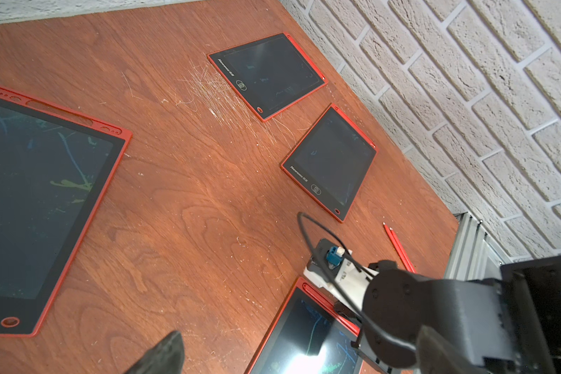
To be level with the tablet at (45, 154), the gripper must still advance 18.9 cm.
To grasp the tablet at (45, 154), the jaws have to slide left.
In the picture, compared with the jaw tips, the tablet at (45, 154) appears higher.
